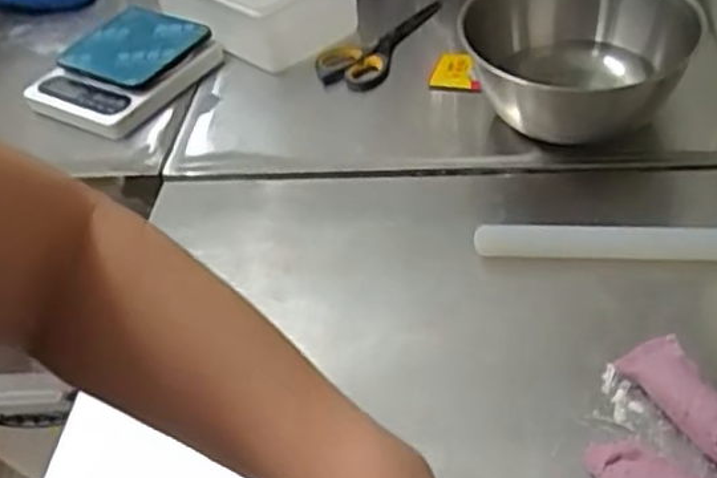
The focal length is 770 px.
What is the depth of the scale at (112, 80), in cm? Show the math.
Edges: (59, 121), (192, 20)
Actual size ≈ 18.2 cm
Apparent size = √((192 − 59)² + (121 − 20)²) = 167 px
Distance = focal length × actual size ÷ apparent size = 770 × 18.2 ÷ 167 = 83.9 cm
